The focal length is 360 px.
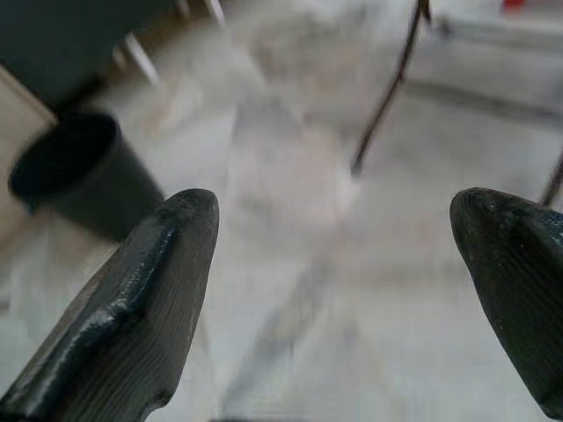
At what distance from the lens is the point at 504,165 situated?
2.850 ft

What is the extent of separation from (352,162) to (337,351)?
498mm

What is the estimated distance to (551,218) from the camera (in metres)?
0.068

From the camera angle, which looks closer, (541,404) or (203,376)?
(541,404)

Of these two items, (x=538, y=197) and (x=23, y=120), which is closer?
(x=538, y=197)

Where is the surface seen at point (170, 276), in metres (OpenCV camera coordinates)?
(-0.020, 0.012, 0.064)

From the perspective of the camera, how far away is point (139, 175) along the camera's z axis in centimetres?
95.1

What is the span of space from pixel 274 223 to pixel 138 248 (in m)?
0.888

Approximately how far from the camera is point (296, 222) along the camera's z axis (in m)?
0.937

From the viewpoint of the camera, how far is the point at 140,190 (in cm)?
96.3

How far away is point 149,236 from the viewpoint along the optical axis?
0.066m

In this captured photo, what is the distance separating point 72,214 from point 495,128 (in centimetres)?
110.0

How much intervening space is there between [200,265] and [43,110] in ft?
3.692

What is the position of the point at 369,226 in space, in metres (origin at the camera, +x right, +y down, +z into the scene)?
(0.224, 0.047, 0.881)

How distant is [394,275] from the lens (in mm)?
810

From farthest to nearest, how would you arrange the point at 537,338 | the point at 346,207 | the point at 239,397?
1. the point at 346,207
2. the point at 239,397
3. the point at 537,338

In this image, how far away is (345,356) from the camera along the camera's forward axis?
0.743 m

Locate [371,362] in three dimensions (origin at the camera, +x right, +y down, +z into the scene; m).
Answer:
(0.189, 0.317, 0.726)

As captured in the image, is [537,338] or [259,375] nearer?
[537,338]

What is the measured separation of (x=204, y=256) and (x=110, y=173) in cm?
86.8

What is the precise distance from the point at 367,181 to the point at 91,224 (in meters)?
0.737

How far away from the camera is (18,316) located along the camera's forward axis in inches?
39.07

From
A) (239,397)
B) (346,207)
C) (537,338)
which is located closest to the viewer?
(537,338)
